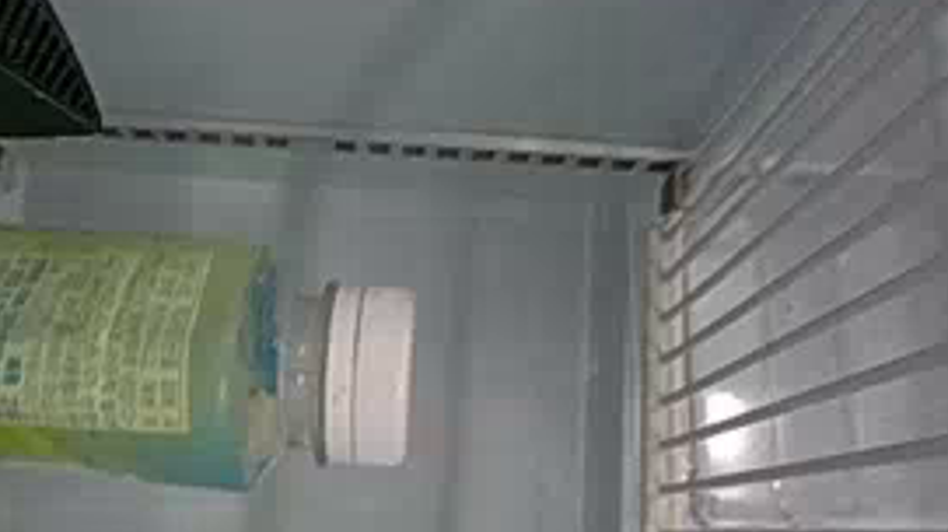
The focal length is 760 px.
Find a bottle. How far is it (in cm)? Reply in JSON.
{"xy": [110, 351], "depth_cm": 14.7}
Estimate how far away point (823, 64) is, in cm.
19.5
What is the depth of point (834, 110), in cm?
18.4
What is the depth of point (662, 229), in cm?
30.8
